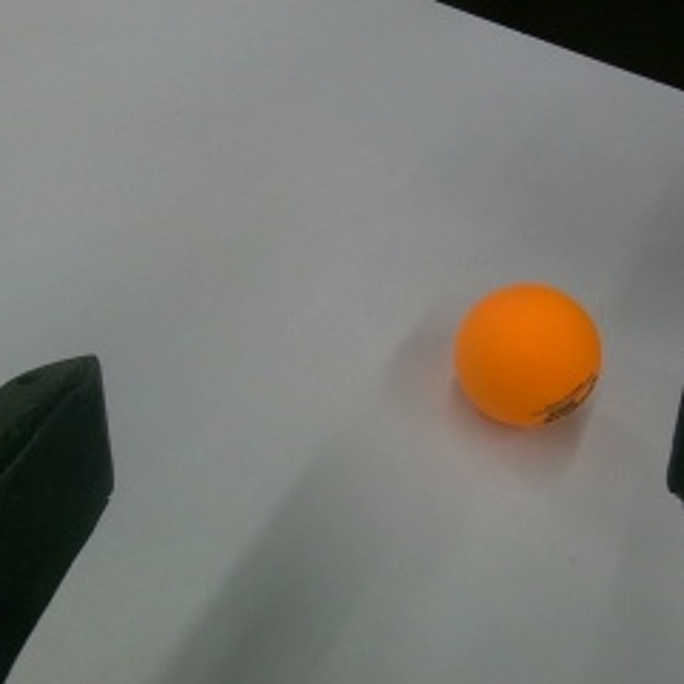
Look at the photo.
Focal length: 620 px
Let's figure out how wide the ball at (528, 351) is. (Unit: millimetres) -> 39
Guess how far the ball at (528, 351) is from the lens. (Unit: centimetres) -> 16.0
